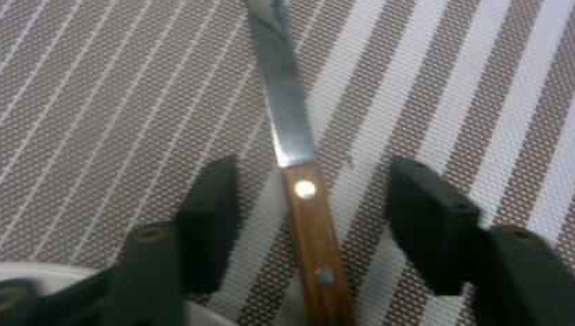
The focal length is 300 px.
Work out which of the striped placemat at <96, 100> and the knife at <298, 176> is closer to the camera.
The knife sits closer.
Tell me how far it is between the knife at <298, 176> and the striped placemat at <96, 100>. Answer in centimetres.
My estimate is 8.5cm.
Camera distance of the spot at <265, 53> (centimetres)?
I'd estimate 11.4cm.
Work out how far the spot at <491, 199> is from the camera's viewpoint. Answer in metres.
Estimated at 0.108m.
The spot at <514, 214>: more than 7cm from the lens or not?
Yes.
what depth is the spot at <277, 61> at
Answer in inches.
4.5in.
